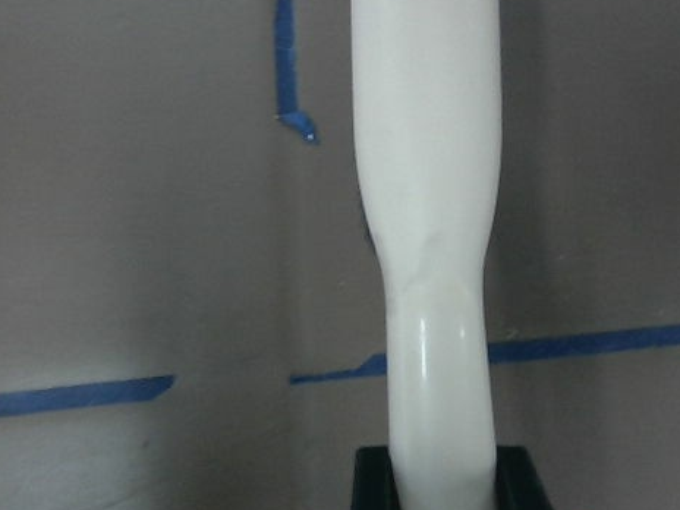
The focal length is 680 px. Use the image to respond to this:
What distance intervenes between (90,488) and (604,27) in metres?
0.341

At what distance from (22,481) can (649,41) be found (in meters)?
0.376

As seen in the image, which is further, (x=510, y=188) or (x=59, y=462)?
(x=510, y=188)

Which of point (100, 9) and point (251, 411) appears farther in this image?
point (100, 9)

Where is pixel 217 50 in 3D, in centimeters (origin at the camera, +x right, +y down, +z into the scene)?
(-6.0, -10.1, 34.1)

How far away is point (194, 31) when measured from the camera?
342mm

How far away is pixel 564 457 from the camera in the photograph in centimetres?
32.4

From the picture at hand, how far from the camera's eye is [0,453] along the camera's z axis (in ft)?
1.031

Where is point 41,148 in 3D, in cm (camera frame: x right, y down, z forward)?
(-14.1, -5.0, 33.2)

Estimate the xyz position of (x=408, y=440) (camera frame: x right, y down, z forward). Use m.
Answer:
(0.015, 0.042, 0.153)

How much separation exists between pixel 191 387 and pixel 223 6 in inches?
7.38

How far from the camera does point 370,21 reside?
175 millimetres

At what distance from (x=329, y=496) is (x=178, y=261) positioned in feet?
0.428

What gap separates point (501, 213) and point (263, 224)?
119 mm

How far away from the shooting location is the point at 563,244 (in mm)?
337

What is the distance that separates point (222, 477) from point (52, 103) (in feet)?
0.637

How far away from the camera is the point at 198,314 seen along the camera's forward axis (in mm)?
325

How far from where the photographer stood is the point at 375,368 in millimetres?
325

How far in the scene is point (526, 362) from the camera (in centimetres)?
32.9

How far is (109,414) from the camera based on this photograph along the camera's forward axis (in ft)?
1.044

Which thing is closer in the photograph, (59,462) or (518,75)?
(59,462)
